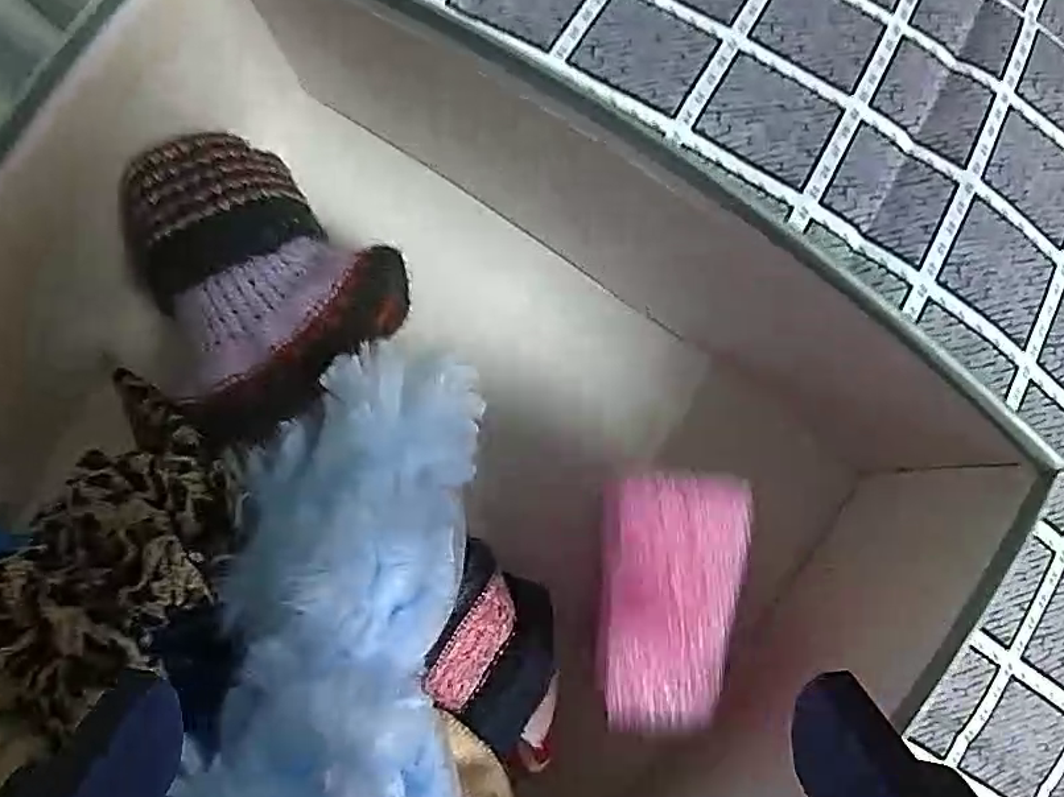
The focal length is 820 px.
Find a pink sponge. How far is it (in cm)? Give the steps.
Pixel: (671, 529)
Edge pixels: (602, 599), (736, 604)
Size in the image = √((736 − 602)² + (604 − 599)²) = 134 px
True size ≈ 2.6 cm
Distance from the camera = focal length × true size / size in the image = 820 × 2.6 / 134 = 15.9 cm
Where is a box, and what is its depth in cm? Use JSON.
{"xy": [634, 316], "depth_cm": 21.6}
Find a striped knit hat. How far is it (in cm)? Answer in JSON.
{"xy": [230, 250], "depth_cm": 17.7}
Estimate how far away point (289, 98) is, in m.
0.22
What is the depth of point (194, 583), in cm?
15.5
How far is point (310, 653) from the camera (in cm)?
14.3
